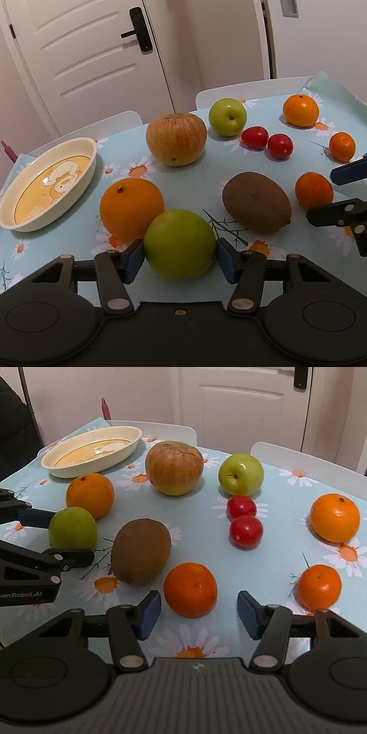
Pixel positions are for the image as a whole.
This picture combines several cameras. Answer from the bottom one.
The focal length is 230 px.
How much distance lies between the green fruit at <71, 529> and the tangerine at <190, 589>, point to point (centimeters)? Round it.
12 centimeters
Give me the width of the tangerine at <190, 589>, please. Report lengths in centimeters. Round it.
4 centimeters
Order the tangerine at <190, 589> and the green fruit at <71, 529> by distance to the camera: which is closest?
The tangerine
